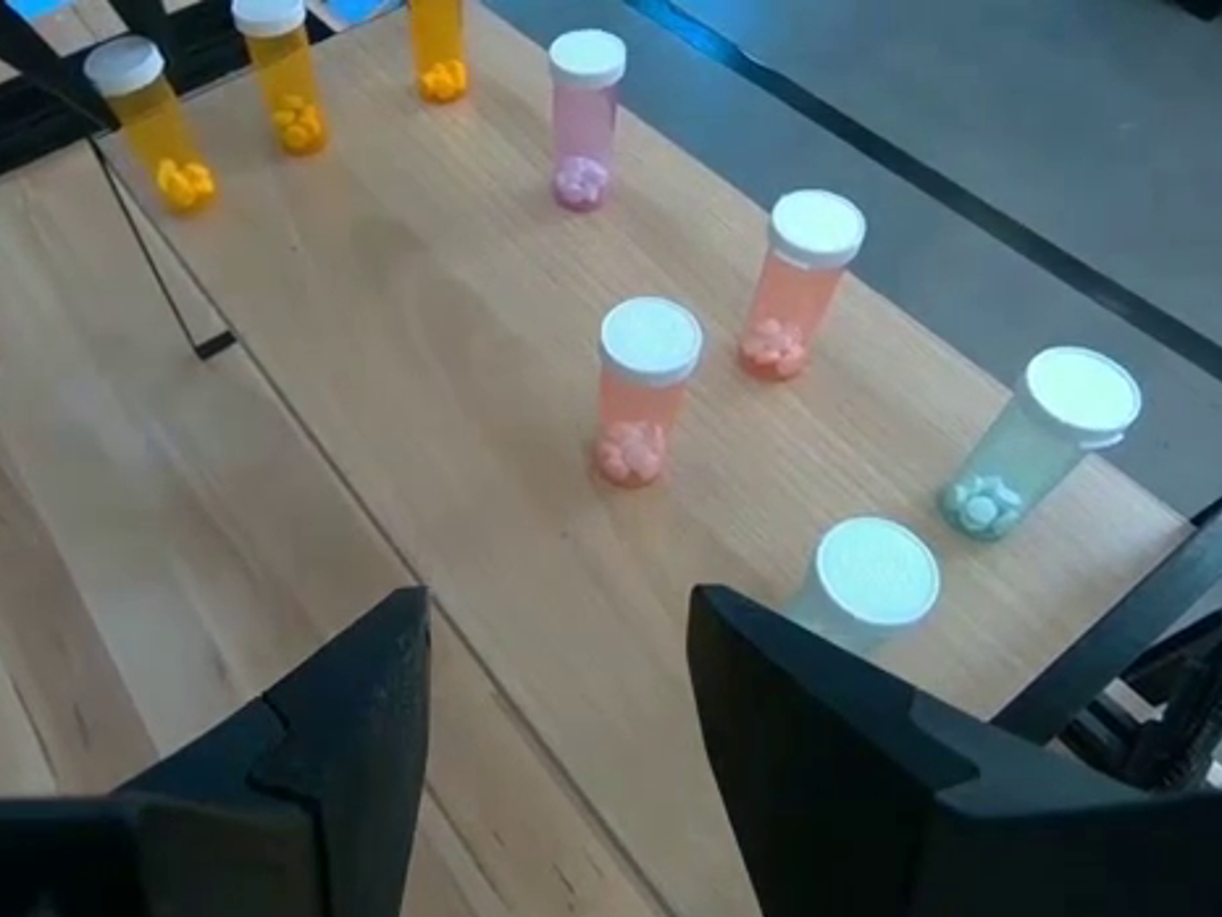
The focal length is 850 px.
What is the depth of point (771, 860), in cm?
8.3
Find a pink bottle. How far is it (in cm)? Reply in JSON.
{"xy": [818, 224], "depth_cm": 24.2}
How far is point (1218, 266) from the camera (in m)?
1.58
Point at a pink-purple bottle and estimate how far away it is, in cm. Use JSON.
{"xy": [589, 53], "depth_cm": 29.0}
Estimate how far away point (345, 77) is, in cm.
39.0
